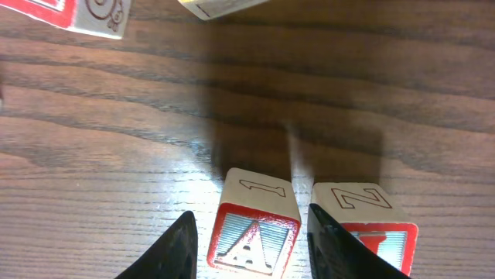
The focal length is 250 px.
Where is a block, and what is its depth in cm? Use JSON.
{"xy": [257, 225], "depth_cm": 8.8}
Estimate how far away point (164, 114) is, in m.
0.11
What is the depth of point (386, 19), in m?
0.09
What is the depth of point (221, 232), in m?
0.09
